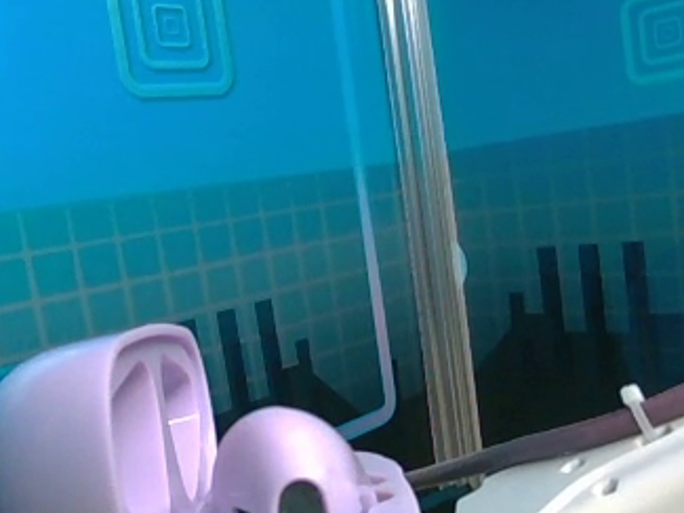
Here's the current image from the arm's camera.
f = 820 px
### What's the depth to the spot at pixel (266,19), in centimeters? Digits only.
75.0

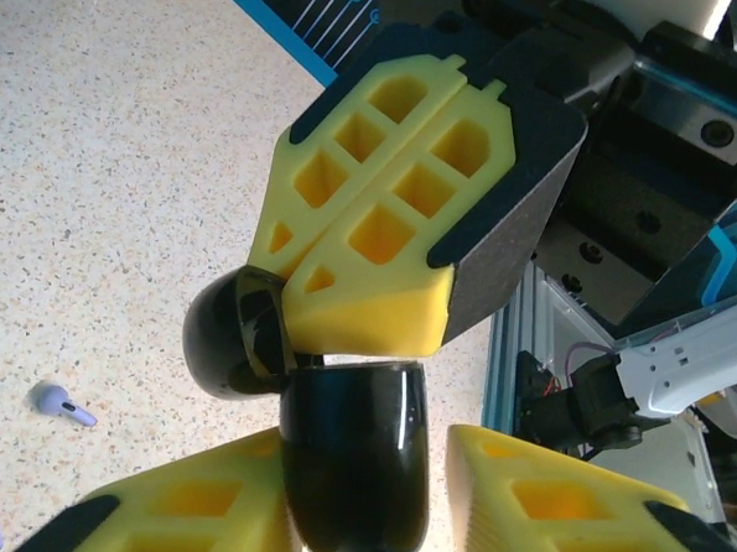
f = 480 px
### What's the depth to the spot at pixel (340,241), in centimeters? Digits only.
9.2

